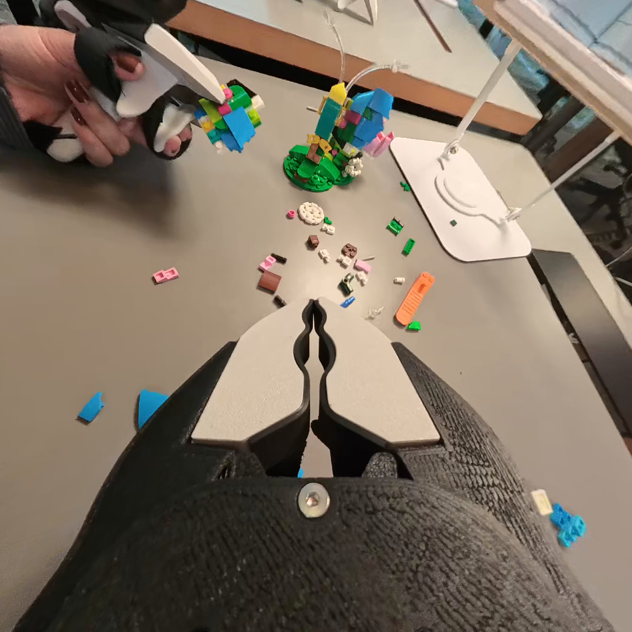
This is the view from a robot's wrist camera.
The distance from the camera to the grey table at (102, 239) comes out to 0.21 metres.
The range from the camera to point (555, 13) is 0.24 metres.
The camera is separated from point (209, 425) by 0.07 metres.
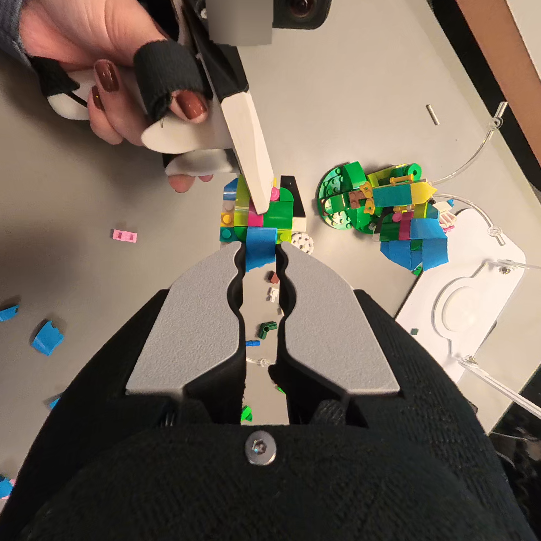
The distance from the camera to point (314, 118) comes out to 0.24 metres.
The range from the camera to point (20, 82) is 0.17 metres.
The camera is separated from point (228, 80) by 0.12 metres.
